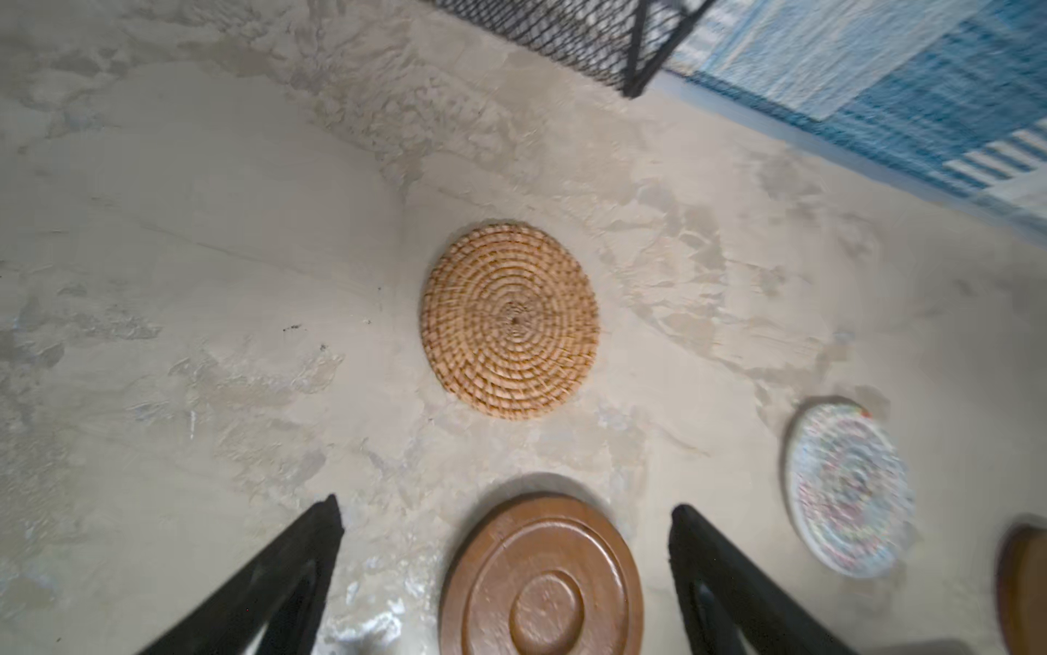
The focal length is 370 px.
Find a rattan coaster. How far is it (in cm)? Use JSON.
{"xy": [510, 326], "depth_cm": 21.3}
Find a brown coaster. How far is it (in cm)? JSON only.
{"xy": [543, 578], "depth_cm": 19.1}
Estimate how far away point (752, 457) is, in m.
0.241
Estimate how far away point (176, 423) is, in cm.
17.0
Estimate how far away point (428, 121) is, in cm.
22.6
